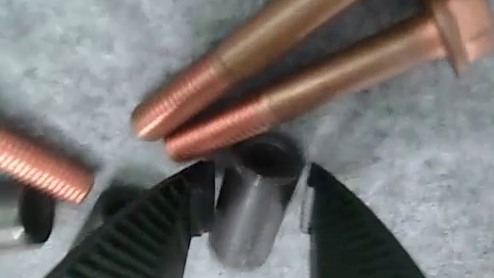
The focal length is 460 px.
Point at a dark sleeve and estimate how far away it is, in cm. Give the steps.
Pixel: (251, 205)
Opposite edges: (238, 270), (272, 133)
Size in pixels = sqrt((272 - 238)^2 + (270 - 133)^2) = 141 px
Real size ≈ 3.7 cm
Depth = focal length * real size / size in pixels = 460 * 3.7 / 141 = 12.1 cm
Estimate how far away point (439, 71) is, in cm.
10.8
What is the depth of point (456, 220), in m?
0.137
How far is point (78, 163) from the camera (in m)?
0.120
